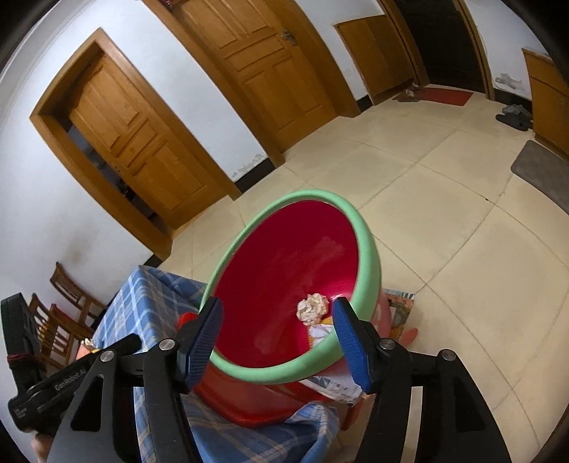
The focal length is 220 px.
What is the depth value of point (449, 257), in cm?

61 cm

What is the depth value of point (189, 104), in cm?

127 cm

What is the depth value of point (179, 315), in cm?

48 cm

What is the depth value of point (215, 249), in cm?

148 cm

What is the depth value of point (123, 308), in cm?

40 cm

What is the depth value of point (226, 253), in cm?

35 cm

